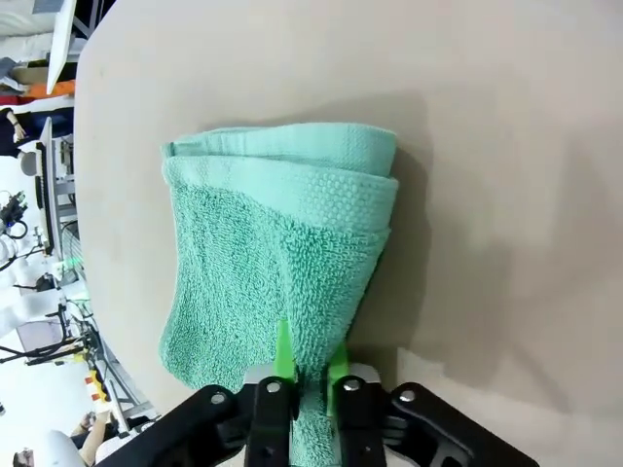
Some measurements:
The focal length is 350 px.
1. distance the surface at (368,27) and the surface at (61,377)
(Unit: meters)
3.365
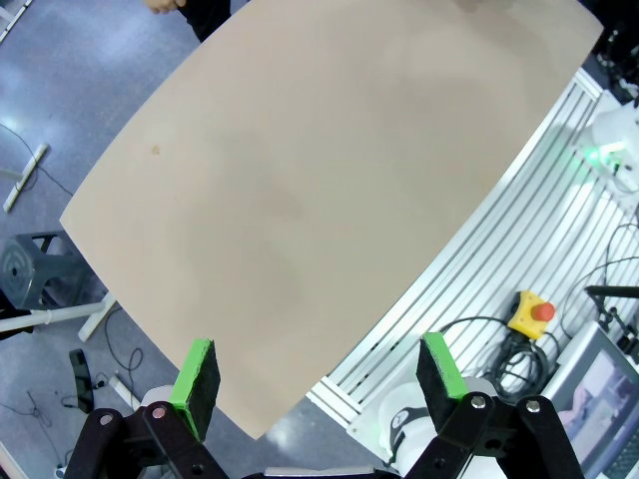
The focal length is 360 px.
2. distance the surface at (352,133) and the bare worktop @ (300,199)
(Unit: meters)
0.143
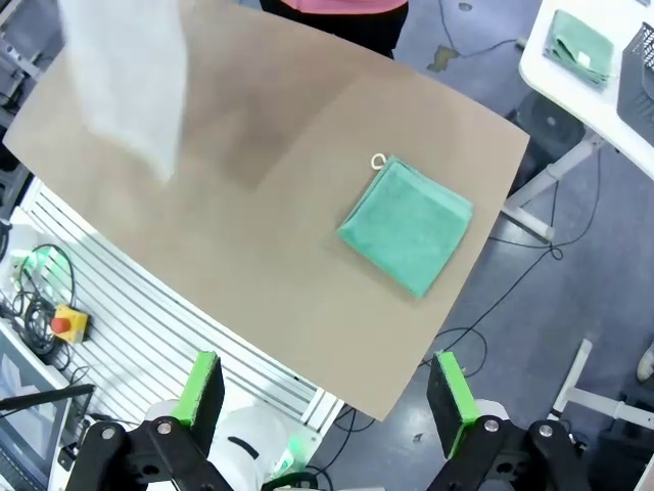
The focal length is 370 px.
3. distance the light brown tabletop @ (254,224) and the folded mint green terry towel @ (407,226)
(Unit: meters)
0.257
